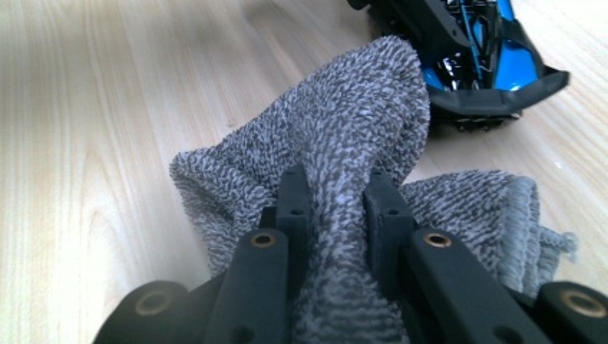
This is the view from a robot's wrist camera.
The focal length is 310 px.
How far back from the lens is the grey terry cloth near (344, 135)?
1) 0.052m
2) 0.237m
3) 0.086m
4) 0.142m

3)

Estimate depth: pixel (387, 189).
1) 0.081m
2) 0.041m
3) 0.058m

1)

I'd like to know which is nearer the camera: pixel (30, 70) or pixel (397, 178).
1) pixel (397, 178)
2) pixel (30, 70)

1)

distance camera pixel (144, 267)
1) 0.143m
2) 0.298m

1)

